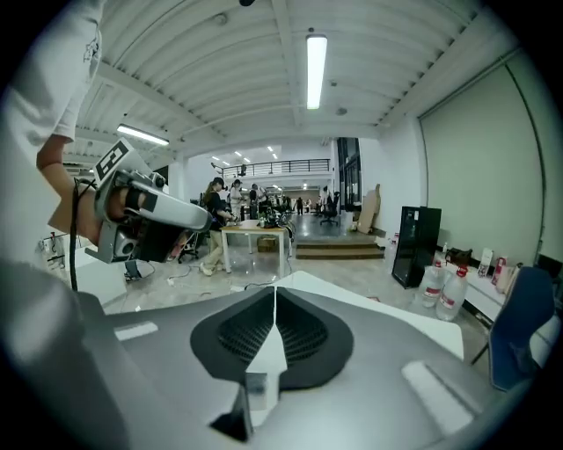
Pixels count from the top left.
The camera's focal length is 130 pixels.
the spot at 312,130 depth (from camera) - 272.5 centimetres
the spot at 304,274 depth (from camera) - 63.9 centimetres
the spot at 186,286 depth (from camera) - 166.7 centimetres
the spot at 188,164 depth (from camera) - 360.5 centimetres
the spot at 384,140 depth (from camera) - 233.6 centimetres
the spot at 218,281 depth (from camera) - 188.0 centimetres
